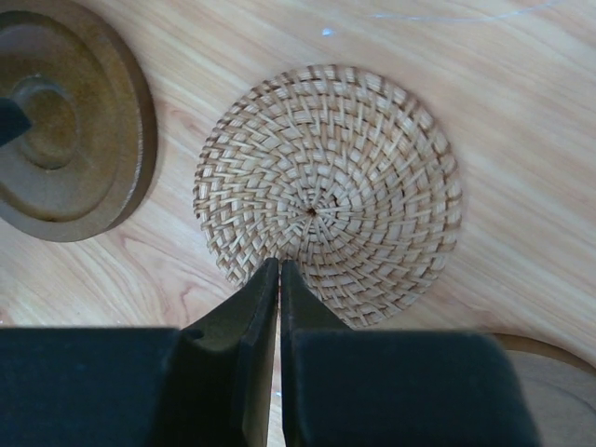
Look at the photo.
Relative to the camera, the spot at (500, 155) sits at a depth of 127mm.
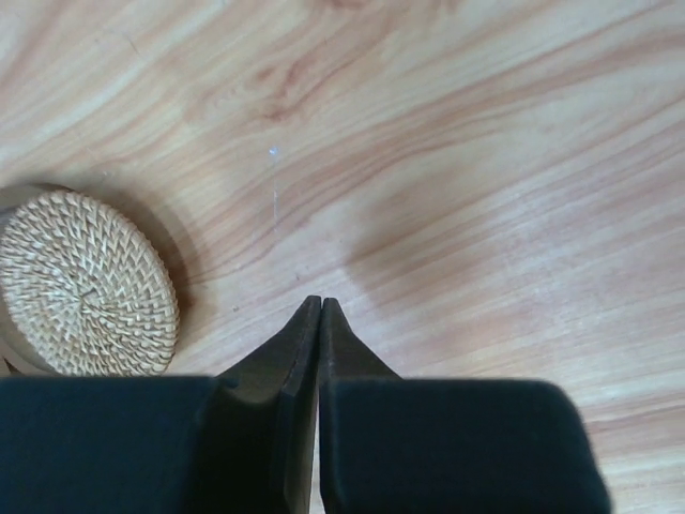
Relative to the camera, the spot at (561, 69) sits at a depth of 130mm.
